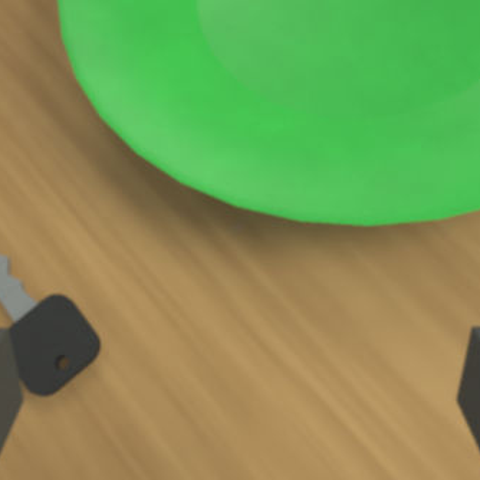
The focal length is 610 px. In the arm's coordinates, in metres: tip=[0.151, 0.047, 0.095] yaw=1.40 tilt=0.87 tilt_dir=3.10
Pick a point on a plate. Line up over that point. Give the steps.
Plate: at (375, 48)
Going straight down, the gripper lands at: (278, 410)
Offset right in the picture: about 0.033 m
Offset up in the picture: about 0.104 m
Picture right, in the arm's axes = (cos(yaw), sin(yaw)) = (cos(1.40), sin(1.40)) = (0.170, 0.985)
Picture up, in the arm's axes = (-sin(yaw), cos(yaw)) = (-0.985, 0.170)
Move = offset right * picture right + offset up * picture up = 0.033 * (0.170, 0.985) + 0.104 * (-0.985, 0.170) = (-0.097, 0.050) m
Goal = tip + move = (0.151, 0.047) + (-0.097, 0.050) = (0.054, 0.097) m
Length of the move = sqrt((-0.097)^2 + 0.050^2) = 0.109 m
Lined up to begin with (within 0.02 m)? 0.109 >= 0.02, so no
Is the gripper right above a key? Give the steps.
Key: at (42, 331)
Going straight down, the gripper lands at: (278, 410)
Offset right in the picture: about -0.065 m
Offset up in the picture: about 0.022 m
Picture right, in the arm's axes = (cos(yaw), sin(yaw)) = (cos(1.40), sin(1.40)) = (0.170, 0.985)
Picture up, in the arm's axes = (-sin(yaw), cos(yaw)) = (-0.985, 0.170)
Move = offset right * picture right + offset up * picture up = -0.065 * (0.170, 0.985) + 0.022 * (-0.985, 0.170) = (-0.033, -0.060) m
Goal = tip + move = (0.151, 0.047) + (-0.033, -0.060) = (0.118, -0.013) m
Length of the move = sqrt((-0.033)^2 + (-0.060)^2) = 0.068 m
Lined up (within 0.02 m)? 0.068 >= 0.02, so no
